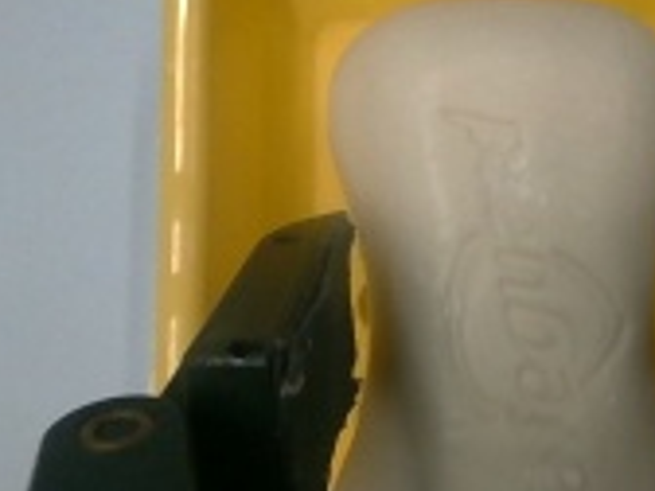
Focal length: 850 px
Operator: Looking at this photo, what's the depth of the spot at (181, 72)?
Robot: 11.9 centimeters.
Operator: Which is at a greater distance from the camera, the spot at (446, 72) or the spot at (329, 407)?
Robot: The spot at (446, 72).
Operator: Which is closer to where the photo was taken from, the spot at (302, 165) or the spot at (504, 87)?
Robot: The spot at (504, 87).
